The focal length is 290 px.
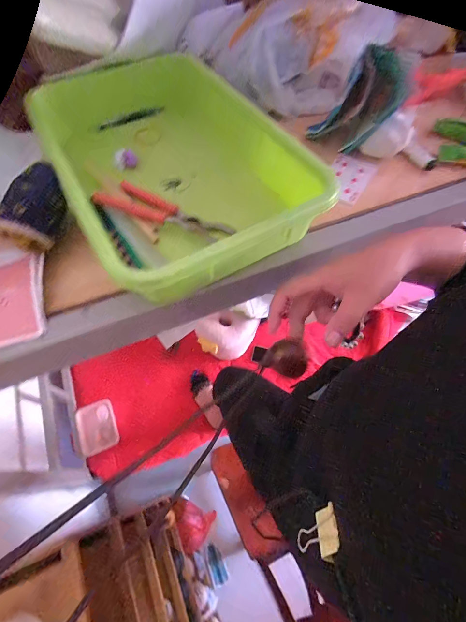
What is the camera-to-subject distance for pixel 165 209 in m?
0.343

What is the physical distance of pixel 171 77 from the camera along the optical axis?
434mm

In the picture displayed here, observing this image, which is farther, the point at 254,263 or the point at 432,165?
the point at 432,165

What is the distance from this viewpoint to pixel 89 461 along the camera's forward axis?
1.001m

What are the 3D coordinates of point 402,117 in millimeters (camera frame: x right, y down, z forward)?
(220, -250, 372)

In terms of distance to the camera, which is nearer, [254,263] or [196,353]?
[254,263]

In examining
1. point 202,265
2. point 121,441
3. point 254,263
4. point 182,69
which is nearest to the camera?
point 202,265

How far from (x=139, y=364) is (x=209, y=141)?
0.880 m

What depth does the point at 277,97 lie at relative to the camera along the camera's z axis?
0.438 metres

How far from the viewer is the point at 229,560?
1.254 m

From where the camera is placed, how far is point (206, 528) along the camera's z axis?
3.725ft

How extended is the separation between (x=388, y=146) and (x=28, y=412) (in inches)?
47.17

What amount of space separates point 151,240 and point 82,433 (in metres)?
0.954

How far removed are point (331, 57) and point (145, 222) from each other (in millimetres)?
362

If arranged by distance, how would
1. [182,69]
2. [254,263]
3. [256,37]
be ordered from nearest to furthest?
[254,263], [256,37], [182,69]

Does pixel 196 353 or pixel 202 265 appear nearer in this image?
pixel 202 265

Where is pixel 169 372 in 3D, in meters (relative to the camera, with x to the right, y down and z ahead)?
(-0.245, 0.238, 1.116)

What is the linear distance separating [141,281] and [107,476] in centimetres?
104.2

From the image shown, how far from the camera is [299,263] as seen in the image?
13.47 inches

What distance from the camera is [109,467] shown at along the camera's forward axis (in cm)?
101.2

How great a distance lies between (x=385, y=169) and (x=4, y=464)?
1.185 m

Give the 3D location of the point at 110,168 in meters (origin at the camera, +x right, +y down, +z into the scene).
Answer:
(-0.161, -0.189, 0.379)

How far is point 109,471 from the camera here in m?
1.008
